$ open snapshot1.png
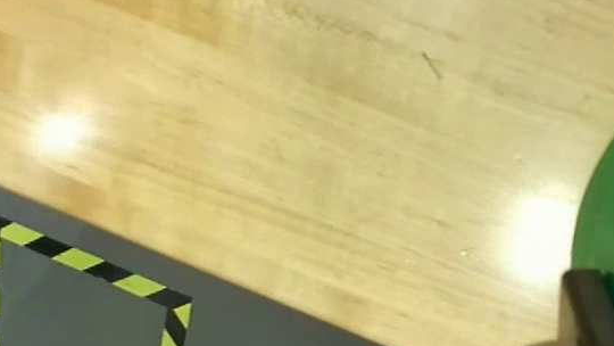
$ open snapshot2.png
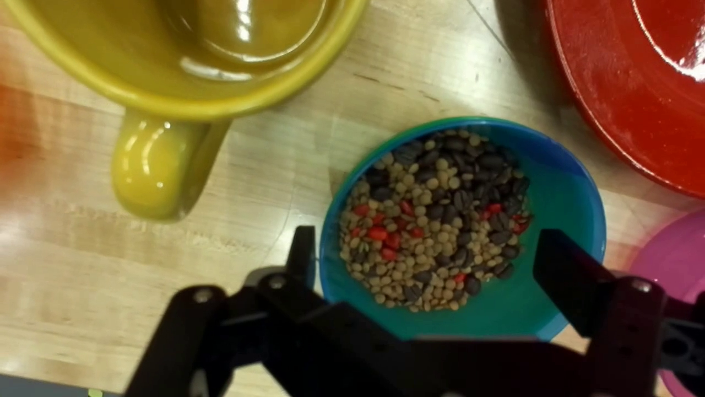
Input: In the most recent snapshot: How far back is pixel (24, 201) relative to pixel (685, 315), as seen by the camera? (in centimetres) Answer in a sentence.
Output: Measured from the camera, pixel (24, 201) sits behind pixel (685, 315) by 9.7 centimeters.
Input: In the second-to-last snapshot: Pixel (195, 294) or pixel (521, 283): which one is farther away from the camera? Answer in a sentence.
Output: Comparing pixel (521, 283) and pixel (195, 294), the more distant object is pixel (195, 294).
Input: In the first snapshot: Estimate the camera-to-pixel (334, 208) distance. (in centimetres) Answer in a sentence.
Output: The z-distance from the camera to pixel (334, 208) is 32.9 centimeters.
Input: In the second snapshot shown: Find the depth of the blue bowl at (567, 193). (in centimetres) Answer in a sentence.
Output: The blue bowl at (567, 193) is at a depth of 18.8 centimeters.
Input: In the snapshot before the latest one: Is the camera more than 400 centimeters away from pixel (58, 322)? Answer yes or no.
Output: No.
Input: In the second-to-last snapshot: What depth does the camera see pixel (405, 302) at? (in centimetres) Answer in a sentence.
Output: The distance between the lens and pixel (405, 302) is 33.1 centimeters.
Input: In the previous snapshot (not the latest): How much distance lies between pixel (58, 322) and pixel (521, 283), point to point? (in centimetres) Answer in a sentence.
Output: The segment joining pixel (58, 322) and pixel (521, 283) has a length of 169.4 centimeters.
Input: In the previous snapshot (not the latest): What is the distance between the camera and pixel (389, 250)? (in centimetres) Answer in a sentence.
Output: Relative to the camera, pixel (389, 250) sits at a depth of 32.5 centimeters.
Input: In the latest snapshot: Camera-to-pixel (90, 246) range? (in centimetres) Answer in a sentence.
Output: Pixel (90, 246) appears at a camera distance of 21.7 centimeters.
